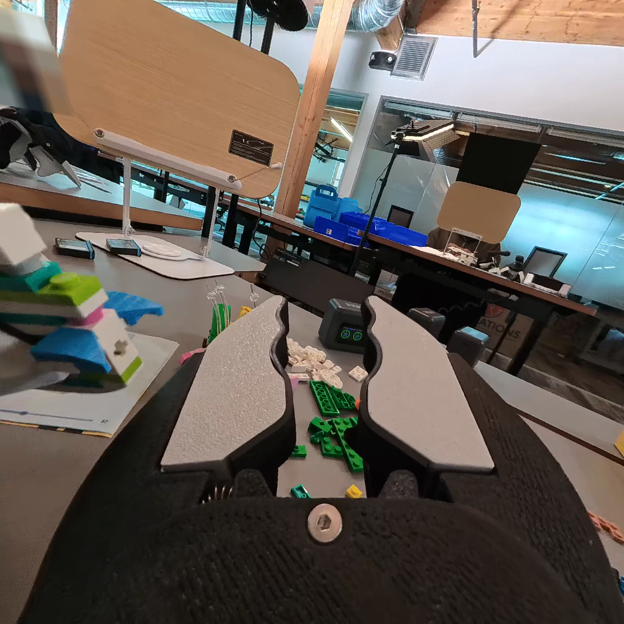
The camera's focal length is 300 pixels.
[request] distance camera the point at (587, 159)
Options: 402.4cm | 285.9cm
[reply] 285.9cm
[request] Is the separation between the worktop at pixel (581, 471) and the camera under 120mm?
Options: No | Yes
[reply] No
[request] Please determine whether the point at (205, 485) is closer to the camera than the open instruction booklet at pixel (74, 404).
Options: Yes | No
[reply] Yes
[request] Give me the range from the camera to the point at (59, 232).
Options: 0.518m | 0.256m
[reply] 0.518m
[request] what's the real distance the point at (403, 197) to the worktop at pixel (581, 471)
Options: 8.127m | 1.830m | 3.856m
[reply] 3.856m
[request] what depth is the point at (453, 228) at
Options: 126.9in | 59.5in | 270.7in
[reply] 59.5in
